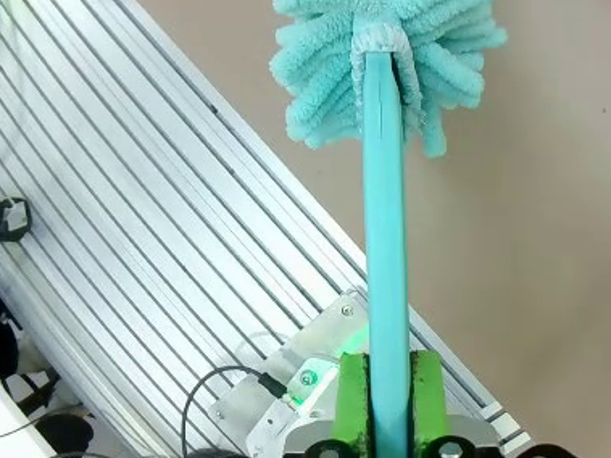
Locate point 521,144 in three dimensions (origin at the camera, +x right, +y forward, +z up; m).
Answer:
(0.133, 0.339, 0.052)

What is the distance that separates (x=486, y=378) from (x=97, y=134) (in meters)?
0.47

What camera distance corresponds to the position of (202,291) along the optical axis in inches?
24.18

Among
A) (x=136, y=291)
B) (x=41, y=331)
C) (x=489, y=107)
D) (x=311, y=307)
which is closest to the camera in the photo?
(x=489, y=107)

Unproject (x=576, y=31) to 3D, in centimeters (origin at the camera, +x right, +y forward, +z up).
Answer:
(16.1, 30.8, 11.9)

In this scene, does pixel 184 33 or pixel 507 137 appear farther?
pixel 184 33

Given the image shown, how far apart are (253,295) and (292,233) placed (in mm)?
83

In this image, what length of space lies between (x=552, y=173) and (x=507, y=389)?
157mm

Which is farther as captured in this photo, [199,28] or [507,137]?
[199,28]

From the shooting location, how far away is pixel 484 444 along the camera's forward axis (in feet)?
0.35

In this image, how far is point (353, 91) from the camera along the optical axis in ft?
0.44

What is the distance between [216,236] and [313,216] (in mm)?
109

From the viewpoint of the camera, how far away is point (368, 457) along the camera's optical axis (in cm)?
11.6

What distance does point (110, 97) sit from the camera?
595mm

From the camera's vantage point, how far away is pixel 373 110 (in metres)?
0.13

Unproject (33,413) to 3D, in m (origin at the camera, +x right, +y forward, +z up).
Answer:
(-0.379, 0.717, -0.253)

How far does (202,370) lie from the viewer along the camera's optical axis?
645 millimetres

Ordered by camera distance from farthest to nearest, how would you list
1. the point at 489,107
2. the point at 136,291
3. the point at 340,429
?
the point at 136,291, the point at 489,107, the point at 340,429

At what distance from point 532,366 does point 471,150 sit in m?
0.16

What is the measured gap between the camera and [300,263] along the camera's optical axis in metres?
0.56

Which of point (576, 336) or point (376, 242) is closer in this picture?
point (376, 242)

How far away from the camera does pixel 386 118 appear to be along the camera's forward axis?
132 millimetres

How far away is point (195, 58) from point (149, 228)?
10.52 inches
